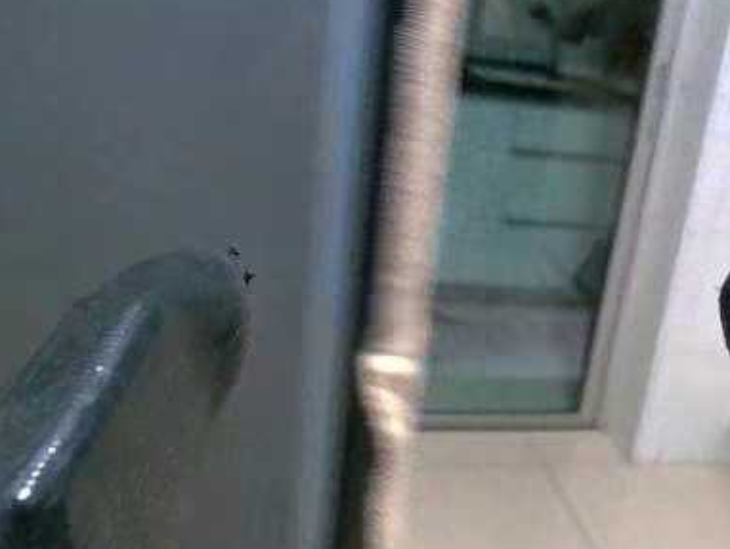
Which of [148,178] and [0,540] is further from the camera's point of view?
[148,178]

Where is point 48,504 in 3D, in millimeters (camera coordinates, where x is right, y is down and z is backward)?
(-24, 17, -62)

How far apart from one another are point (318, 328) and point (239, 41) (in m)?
0.100

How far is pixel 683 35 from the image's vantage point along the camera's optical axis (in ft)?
4.178

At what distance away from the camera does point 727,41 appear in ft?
3.911

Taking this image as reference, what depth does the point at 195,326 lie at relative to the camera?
85mm

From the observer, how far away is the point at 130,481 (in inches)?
2.87

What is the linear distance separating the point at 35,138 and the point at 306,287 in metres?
0.095

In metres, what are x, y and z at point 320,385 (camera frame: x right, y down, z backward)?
(-0.015, 0.039, -0.284)

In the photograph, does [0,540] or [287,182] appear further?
[287,182]

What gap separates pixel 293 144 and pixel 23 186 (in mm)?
81

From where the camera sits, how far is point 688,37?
1266 millimetres

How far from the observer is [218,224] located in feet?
0.835

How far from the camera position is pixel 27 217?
245mm

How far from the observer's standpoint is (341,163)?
0.830 ft

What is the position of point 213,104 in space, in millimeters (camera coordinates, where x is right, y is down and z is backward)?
(-46, -52, -239)

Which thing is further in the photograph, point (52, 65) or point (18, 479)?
point (52, 65)

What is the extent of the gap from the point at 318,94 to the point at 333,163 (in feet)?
0.075

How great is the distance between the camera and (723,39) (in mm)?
1200

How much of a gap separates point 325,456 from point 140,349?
0.231 metres

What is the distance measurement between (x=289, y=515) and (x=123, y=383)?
24.7cm
